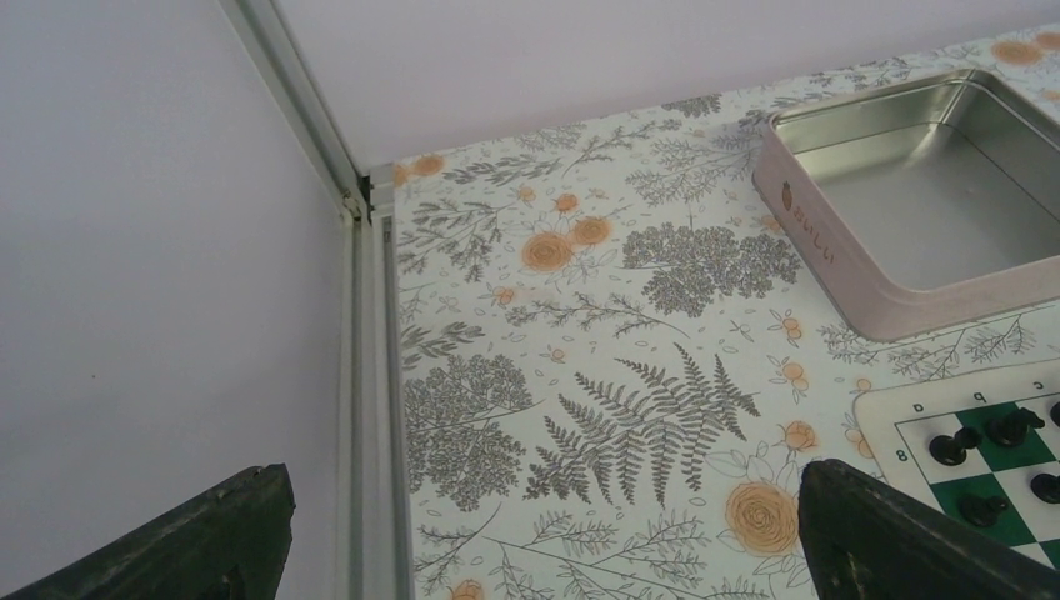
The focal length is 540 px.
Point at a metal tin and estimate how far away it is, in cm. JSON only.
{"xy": [906, 169], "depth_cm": 44.2}
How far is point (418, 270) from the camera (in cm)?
43.7
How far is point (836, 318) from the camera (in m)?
0.372
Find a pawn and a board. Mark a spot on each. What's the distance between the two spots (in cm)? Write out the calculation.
Pawn: pixel (948, 446), depth: about 30.6 cm
Board: pixel (910, 413), depth: about 32.8 cm
Gap across the image: about 1.6 cm
Depth gap = 32.8 - 30.6 = 2.2 cm
Straight-line distance = sqrt(gap across the image^2 + depth gap^2) = sqrt(1.6^2 + 2.2^2) = 2.7 cm
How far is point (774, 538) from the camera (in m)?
0.299
